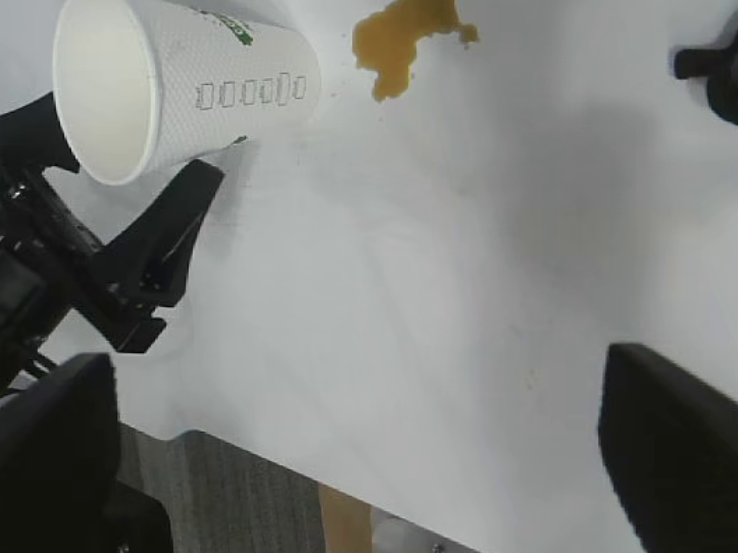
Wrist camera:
Prompt: If the camera swivels sideways, in which direction, left or right, is the cup lost before it is ever centred?
Response: Right

Prompt: Sliding the cup away from the stain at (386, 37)? Push it right or left, as the camera sees it?
Response: Left

